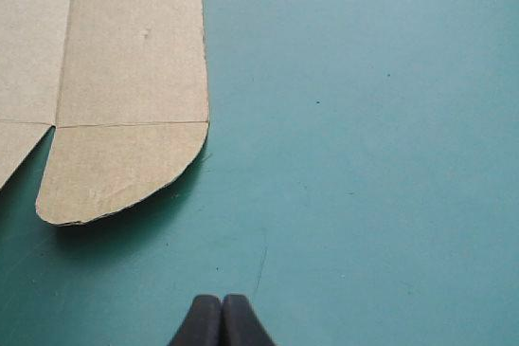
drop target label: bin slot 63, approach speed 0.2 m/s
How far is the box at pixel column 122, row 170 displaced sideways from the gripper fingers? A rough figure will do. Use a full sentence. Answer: For the fingers to line up with the box at pixel column 122, row 170, the hand should shift 56mm to the left.
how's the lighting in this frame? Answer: Soft and fairly even
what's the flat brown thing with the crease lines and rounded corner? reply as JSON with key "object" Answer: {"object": "piece of cardboard"}
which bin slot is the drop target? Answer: Slot 63
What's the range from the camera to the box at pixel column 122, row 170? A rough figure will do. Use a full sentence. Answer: Relative to the camera, the box at pixel column 122, row 170 sits at a depth of 276mm.
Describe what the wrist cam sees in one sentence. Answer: Part of an unfolded piece of brown cardboard with a rounded flap lies at the upper left of a mostly empty teal-green surface, with dark gripper tips at the bottom edge.
